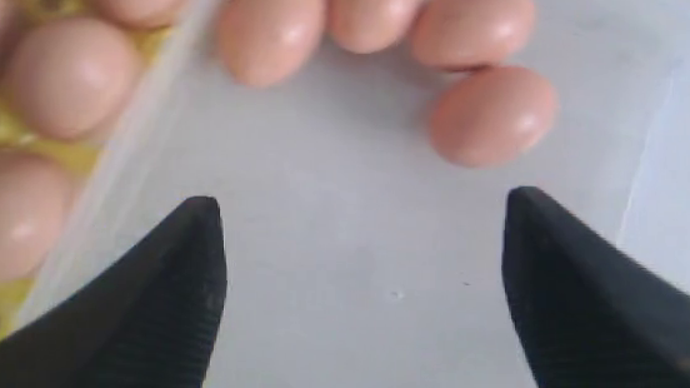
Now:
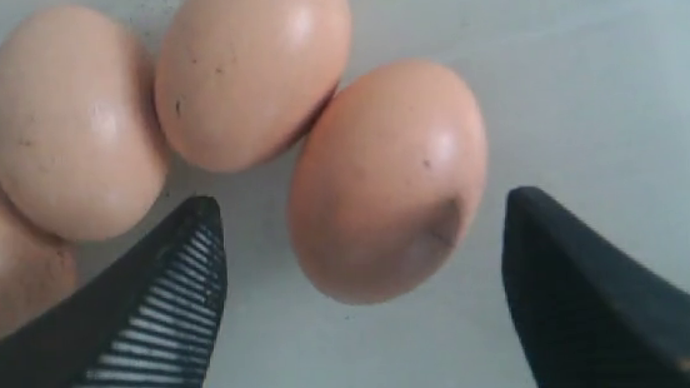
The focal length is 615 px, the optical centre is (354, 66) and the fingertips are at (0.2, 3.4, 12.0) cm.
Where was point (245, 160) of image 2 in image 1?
[434, 64]
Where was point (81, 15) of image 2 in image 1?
out of view
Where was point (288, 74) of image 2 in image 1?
[482, 43]
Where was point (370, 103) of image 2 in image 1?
[515, 78]
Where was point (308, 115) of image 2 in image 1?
[474, 65]
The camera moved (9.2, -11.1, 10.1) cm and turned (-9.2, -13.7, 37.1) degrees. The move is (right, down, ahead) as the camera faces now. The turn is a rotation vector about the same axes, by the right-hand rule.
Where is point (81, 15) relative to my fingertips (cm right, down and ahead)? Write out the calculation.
Match in image 1: out of view, so can't triangulate
Depth by eye ≈ 15.1 cm
Right of the camera = (x - centre x) × depth / focal length = (81 - 354) × 15.1 / 615 = -6.7 cm
Down from the camera = (y - centre y) × depth / focal length = (15 - 66) × 15.1 / 615 = -1.3 cm
Offset = (right, down, depth) - fingertips = (-6.7, -1.3, 15.1) - (0.2, 3.4, 12.0) = (-6.9, -4.7, 3.1) cm
Between the fingers? no
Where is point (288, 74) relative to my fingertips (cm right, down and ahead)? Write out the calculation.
Match in image 1: (482, 43)
Lens distortion: small
With the camera's turn undone = (482, 43) rotated by (9.2, 13.7, -37.1) degrees = (564, -187)
Disparity in x = 564 - 288 = 276 px
Pixels from centre = 564 - 354 = 210 px
Depth = (focal length × move right - pixels from centre × move ahead) / disparity = (615 × 9.2 - 210 × 10.1) / 276 = (5658 - 2121) / 276 = 3537 / 276 = 12.8 cm
Right of the camera = (x - centre x) × depth / focal length = (288 - 354) × 12.8 / 615 = -1.4 cm
Down from the camera = (y - centre y) × depth / focal length = (74 - 66) × 12.8 / 615 = 0.2 cm
Offset = (right, down, depth) - fingertips = (-1.4, 0.2, 12.8) - (0.2, 3.4, 12.0) = (-1.6, -3.2, 0.8) cm
Between the fingers? no
